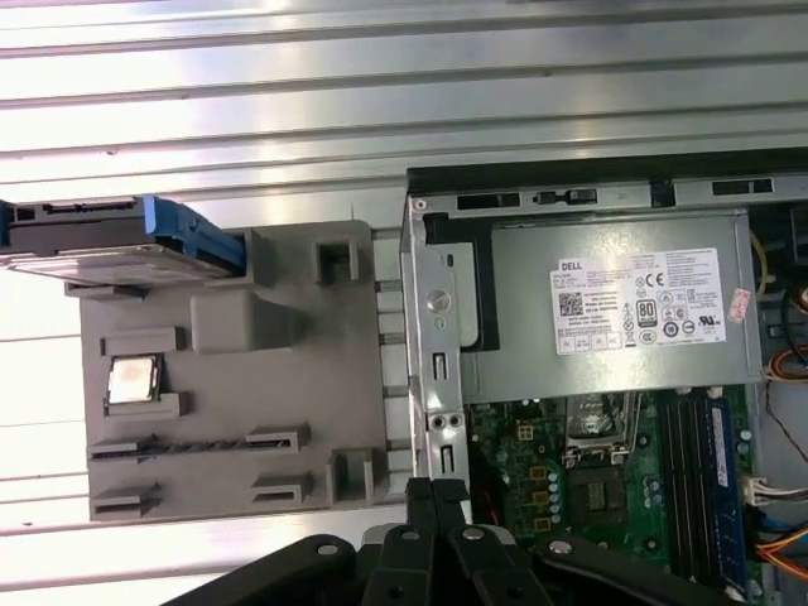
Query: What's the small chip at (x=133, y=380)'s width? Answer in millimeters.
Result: 37 millimeters.
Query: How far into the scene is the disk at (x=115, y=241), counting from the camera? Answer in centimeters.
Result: 22.1 centimeters.
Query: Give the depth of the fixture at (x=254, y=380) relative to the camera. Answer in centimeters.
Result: 36.5 centimeters.
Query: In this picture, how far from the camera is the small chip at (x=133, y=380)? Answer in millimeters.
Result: 354 millimeters.
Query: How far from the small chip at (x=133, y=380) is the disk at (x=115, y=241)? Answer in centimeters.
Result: 16.9 centimeters.
